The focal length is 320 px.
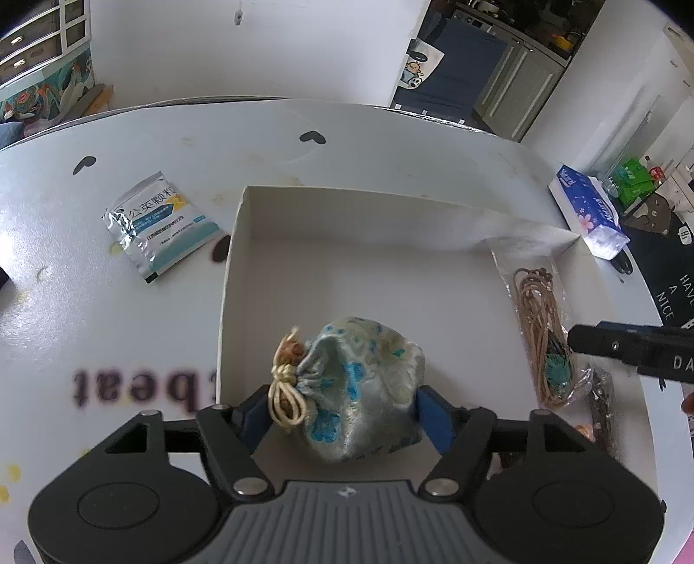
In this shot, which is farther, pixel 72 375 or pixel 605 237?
pixel 605 237

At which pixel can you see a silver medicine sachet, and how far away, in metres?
[158, 224], 0.206 metres

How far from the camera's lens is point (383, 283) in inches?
9.09

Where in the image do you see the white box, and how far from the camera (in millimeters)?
(278, 243), 227 millimeters

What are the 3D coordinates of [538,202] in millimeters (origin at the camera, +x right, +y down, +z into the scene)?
(251, -150, 352)

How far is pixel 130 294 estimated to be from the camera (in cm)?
18.8

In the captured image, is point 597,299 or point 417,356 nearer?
point 417,356

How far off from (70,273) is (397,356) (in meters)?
0.244

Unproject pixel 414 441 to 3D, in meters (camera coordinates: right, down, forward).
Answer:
(0.032, 0.058, 0.141)

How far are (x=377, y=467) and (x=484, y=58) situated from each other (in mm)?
1441

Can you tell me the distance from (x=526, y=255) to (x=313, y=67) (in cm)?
106.1

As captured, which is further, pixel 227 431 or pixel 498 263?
pixel 498 263

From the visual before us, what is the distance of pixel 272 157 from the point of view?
277 millimetres

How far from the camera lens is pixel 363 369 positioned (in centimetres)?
13.3

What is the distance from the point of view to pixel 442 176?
1.044 feet

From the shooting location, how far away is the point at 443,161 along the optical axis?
13.19 inches

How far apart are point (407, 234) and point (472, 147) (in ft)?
0.807

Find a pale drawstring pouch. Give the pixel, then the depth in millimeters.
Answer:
[365, 386], 130 millimeters

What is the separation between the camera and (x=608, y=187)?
1208 mm

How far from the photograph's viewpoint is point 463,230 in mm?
243
